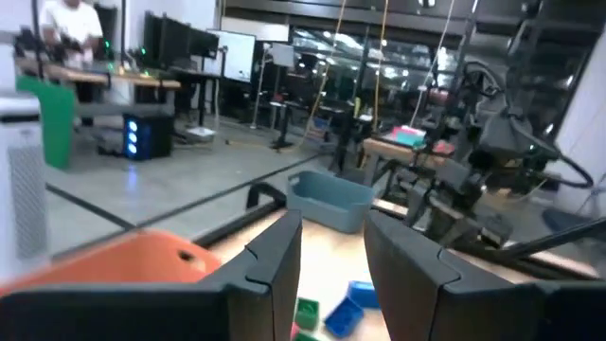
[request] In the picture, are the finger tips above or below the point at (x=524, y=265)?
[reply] above
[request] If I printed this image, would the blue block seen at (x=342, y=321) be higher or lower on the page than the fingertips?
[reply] lower
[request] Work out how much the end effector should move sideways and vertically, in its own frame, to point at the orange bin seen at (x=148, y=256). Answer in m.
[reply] left: 0.220, down: 0.186
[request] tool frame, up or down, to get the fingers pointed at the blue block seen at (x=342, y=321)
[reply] down
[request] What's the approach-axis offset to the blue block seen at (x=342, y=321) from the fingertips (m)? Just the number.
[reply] 0.215
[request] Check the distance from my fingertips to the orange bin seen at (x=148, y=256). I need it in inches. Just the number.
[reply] 14.9
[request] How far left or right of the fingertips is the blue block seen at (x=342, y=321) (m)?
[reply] right: 0.037
